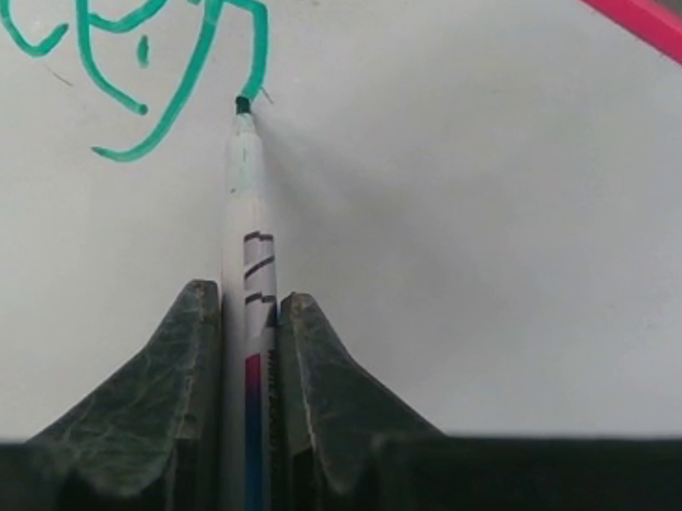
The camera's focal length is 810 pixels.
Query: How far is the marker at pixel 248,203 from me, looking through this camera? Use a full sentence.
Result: The depth of the marker at pixel 248,203 is 15.4 centimetres.
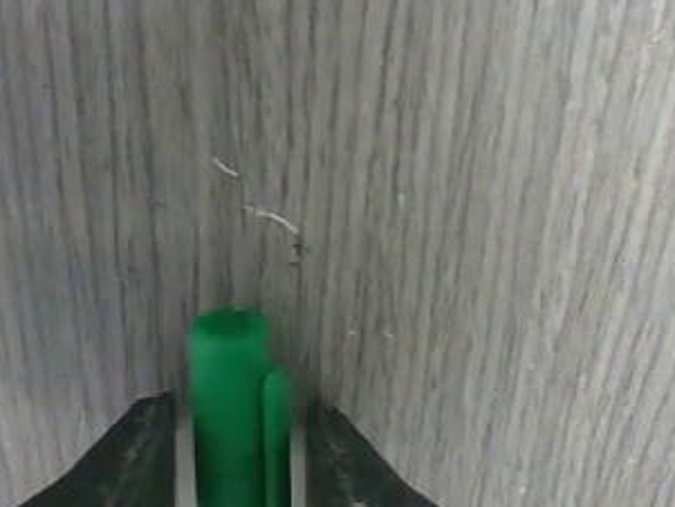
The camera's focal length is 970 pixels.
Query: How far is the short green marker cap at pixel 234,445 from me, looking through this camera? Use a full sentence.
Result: The depth of the short green marker cap at pixel 234,445 is 13.7 centimetres.
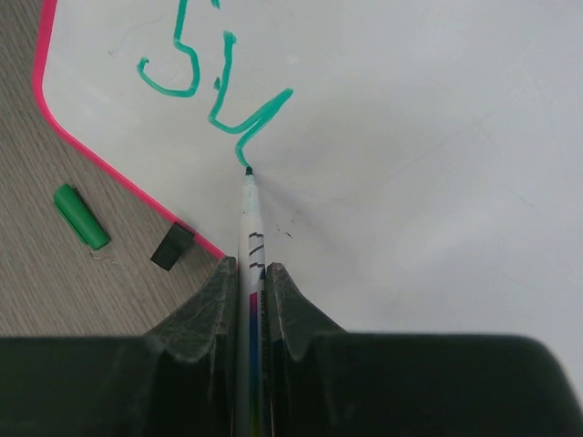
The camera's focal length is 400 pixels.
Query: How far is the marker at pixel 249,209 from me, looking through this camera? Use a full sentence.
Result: The depth of the marker at pixel 249,209 is 15.9 centimetres.
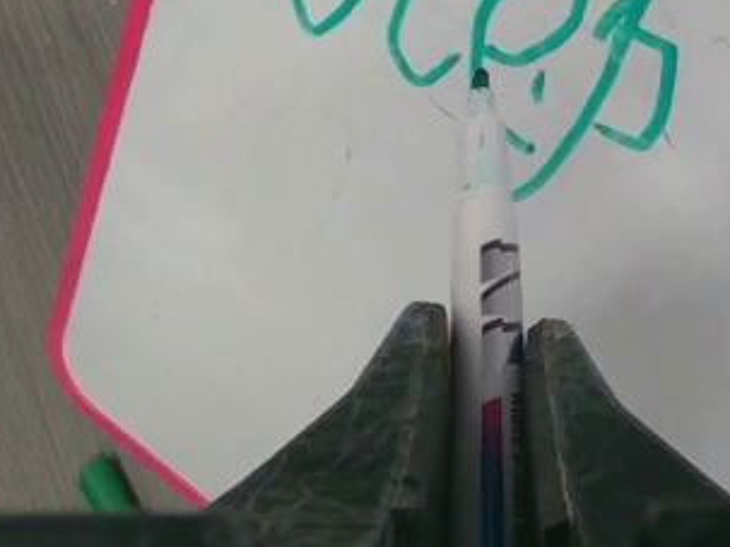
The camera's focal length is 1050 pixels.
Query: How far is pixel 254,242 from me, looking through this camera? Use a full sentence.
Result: The depth of pixel 254,242 is 29.1 centimetres.
